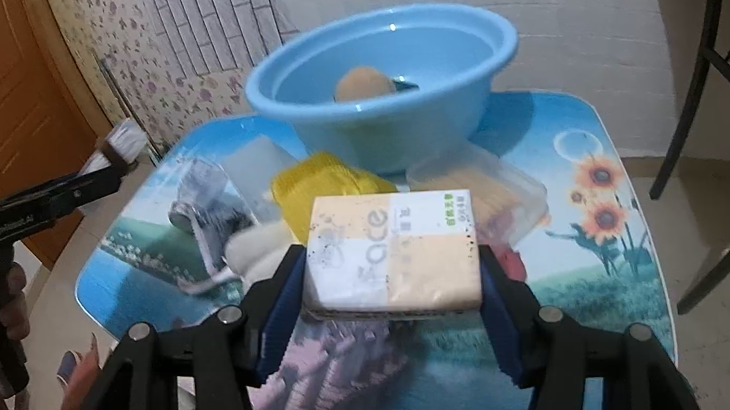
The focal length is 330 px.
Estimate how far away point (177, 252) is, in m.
0.263
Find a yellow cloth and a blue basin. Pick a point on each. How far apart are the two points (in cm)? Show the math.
Yellow cloth: at (318, 176), depth: about 19.3 cm
Blue basin: at (445, 49), depth: about 36.0 cm
Gap across the image: about 17.7 cm
Depth gap = 36.0 - 19.3 = 16.7 cm
Straight-line distance = sqrt(gap across the image^2 + depth gap^2) = sqrt(17.7^2 + 16.7^2) = 24.3 cm
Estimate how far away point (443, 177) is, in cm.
25.6
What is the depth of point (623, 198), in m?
0.210
